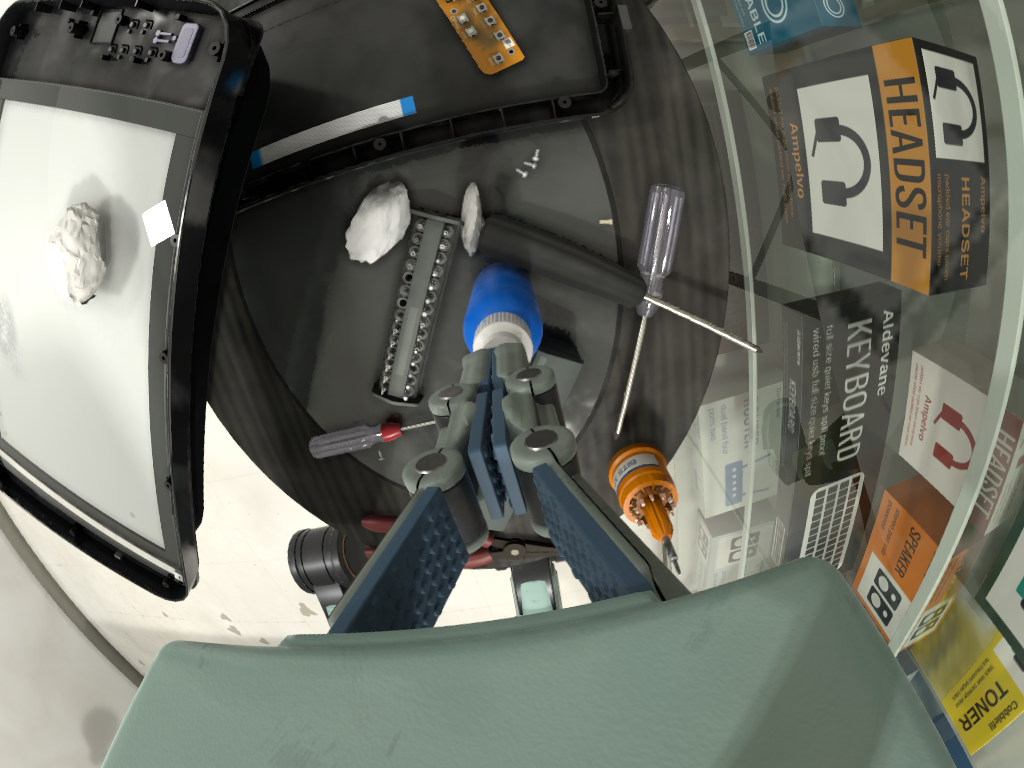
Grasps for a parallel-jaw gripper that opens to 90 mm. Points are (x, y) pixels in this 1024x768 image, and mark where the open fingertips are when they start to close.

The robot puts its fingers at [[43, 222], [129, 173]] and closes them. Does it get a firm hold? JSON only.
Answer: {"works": false, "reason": "slips"}

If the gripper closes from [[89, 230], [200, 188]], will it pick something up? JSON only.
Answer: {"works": false, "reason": "finger_hits_object"}

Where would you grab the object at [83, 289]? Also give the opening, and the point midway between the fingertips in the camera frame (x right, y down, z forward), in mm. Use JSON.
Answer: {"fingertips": [[71, 184], [108, 328]], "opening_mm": 89, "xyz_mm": [-239, -72, 175]}

